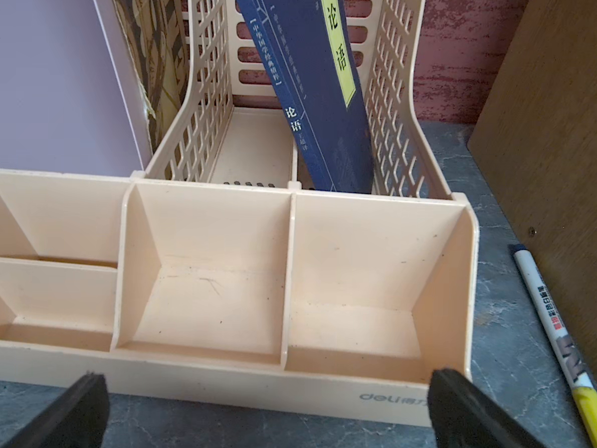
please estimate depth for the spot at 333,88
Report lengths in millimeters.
Maybe 236 millimeters.
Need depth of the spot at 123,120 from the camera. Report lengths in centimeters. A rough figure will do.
Around 17 centimeters.
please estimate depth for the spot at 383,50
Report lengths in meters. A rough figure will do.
0.32 meters.
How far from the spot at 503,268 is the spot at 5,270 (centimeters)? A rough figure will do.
Just about 32 centimeters.
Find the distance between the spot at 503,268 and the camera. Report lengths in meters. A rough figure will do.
It's 0.27 meters away.
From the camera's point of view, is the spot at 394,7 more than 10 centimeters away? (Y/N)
Y
